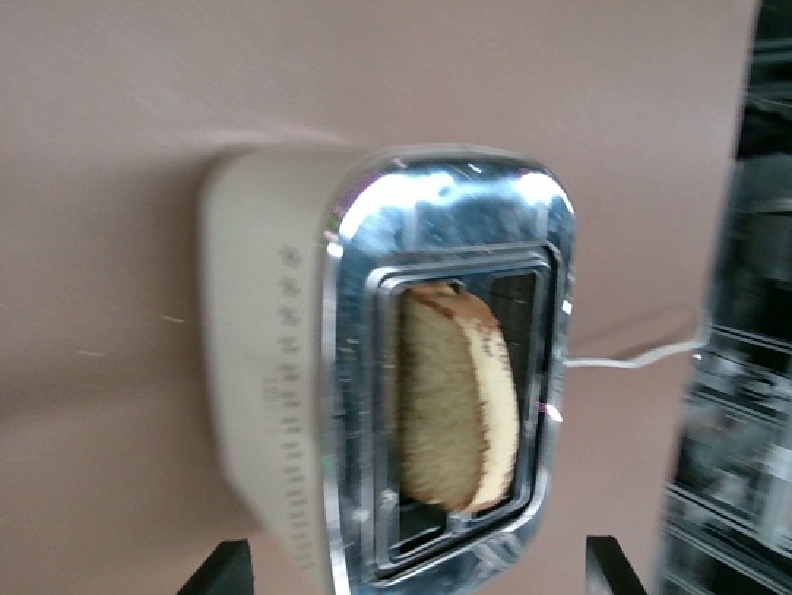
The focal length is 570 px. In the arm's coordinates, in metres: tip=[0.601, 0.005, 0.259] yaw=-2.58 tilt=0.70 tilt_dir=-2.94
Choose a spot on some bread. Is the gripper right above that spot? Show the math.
Bread: pixel (453, 398)
Spot straight below the gripper: (181, 328)
Offset right in the picture ≈ 0.062 m
Offset up in the picture ≈ 0.006 m, ignoring height (the point only appears below the landing spot because of the viewpoint)
Picture right, in the arm's axes = (cos(yaw), sin(yaw)) = (cos(-2.58), sin(-2.58)) = (-0.846, -0.533)
Picture up, in the arm's axes = (-sin(yaw), cos(yaw)) = (0.533, -0.846)
Move = offset right × picture right + offset up × picture up = 0.062 × (-0.846, -0.533) + 0.006 × (0.533, -0.846) = (-0.049, -0.038) m
Target = tip + move = (0.601, 0.005) + (-0.049, -0.038) = (0.552, -0.033) m
Distance to move = √((-0.049)² + (-0.038)²) = 0.062 m
Lined up (within 0.02 m)? 0.062 ≥ 0.02, so no
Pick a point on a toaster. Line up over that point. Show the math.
Toaster: pixel (303, 426)
Spot straight below the gripper: (181, 328)
Offset right in the picture ≈ 0.012 m
Offset up in the picture ≈ -0.010 m
Picture right, in the arm's axes = (cos(yaw), sin(yaw)) = (cos(-2.58), sin(-2.58)) = (-0.846, -0.533)
Picture up, in the arm's axes = (-sin(yaw), cos(yaw)) = (0.533, -0.846)
Move = offset right × picture right + offset up × picture up = 0.012 × (-0.846, -0.533) + (-0.010) × (0.533, -0.846) = (-0.015, 0.002) m
Target = tip + move = (0.601, 0.005) + (-0.015, 0.002) = (0.586, 0.007) m
Distance to move = √((-0.015)² + 0.002²) = 0.015 m
Lined up to begin with (within 0.02 m)? 0.015 < 0.02, so yes
